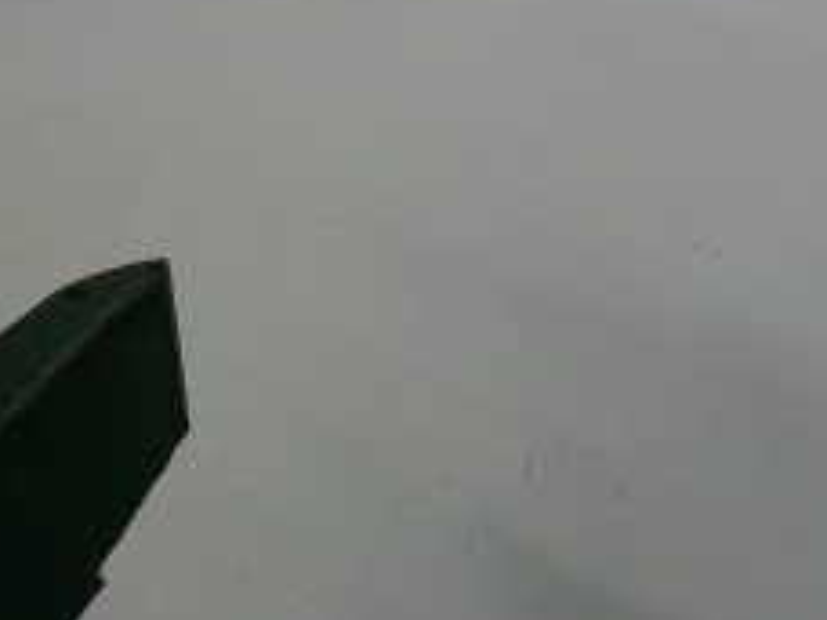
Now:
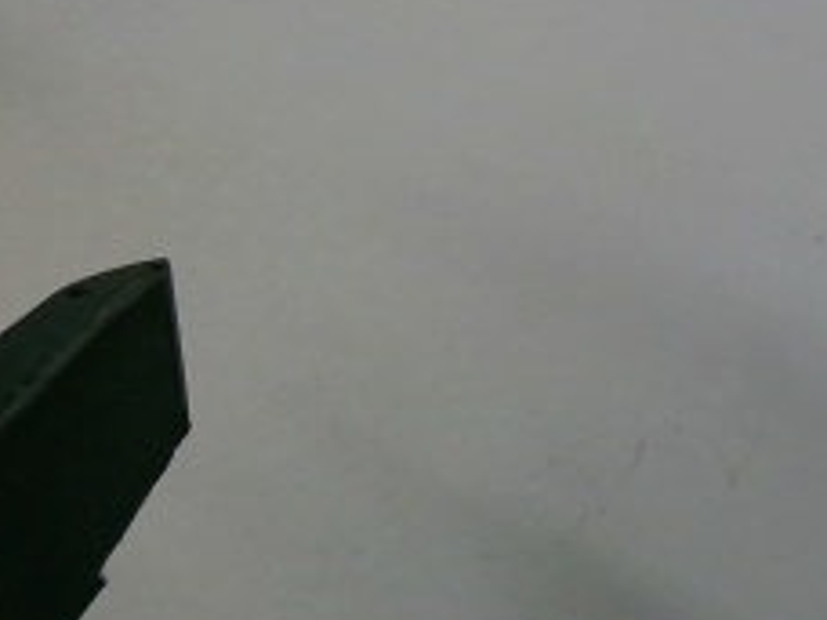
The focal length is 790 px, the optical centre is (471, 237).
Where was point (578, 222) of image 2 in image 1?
[482, 253]
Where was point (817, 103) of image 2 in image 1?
[726, 128]
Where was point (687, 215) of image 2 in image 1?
[592, 243]
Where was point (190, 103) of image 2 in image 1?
[93, 140]
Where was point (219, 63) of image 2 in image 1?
[126, 99]
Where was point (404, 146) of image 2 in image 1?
[310, 180]
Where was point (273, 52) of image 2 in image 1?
[183, 87]
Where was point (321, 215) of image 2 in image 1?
[220, 252]
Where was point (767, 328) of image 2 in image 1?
[666, 354]
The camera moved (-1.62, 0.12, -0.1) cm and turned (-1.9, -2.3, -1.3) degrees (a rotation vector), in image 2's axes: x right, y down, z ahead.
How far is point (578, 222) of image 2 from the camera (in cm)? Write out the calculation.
Same point in image 1: (482, 253)
Lens distortion: small
With the camera's turn undone = (482, 253) rotated by (1.9, 2.3, 1.3) degrees = (514, 227)
Parallax in x = 514 - 578 = -64 px
Pixels from centre = 514 - 471 = 43 px
Depth = (focal length × move right - pixels from centre × move ahead) / parallax = (790 × (-1.62) - 43 × (-0.1)) / (-64) = (-1279.8 - (-4.3)) / (-64) = -1275.5 / (-64) = 19.9 cm
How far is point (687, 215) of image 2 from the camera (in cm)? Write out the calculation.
Same point in image 1: (592, 243)
Lens distortion: small
With the camera's turn undone = (592, 243) rotated by (1.9, 2.3, 1.3) degrees = (625, 220)
Parallax in x = 625 - 687 = -62 px
Pixels from centre = 625 - 471 = 154 px
Depth = (focal length × move right - pixels from centre × move ahead) / parallax = (790 × (-1.62) - 154 × (-0.1)) / (-62) = (-1279.8 - (-15.4)) / (-62) = -1264.4 / (-62) = 20.4 cm
